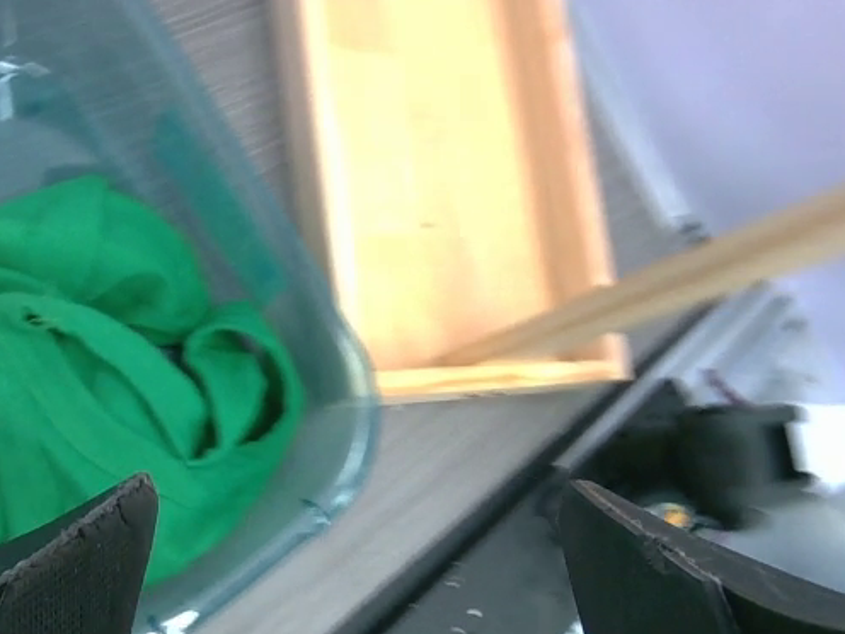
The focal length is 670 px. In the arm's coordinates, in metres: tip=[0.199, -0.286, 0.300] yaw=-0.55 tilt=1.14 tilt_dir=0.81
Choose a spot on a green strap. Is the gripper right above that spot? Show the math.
Green strap: pixel (46, 333)
Spot straight below the gripper: (190, 520)
Error right in the image ≈ -0.074 m
Error up in the image ≈ 0.085 m
Image right, in the arm's axes = (cos(yaw), sin(yaw)) = (cos(-0.55), sin(-0.55)) = (0.853, -0.523)
Image up, in the arm's axes = (-sin(yaw), cos(yaw)) = (0.523, 0.853)
Move = error right * image right + error up * image up = -0.074 * (0.853, -0.523) + 0.085 * (0.523, 0.853) = (-0.019, 0.111) m
Goal = tip + move = (0.199, -0.286) + (-0.019, 0.111) = (0.180, -0.175) m
Length of the move = sqrt((-0.019)^2 + 0.111^2) = 0.113 m
Lined up (within 0.02 m)? 0.113 >= 0.02, so no
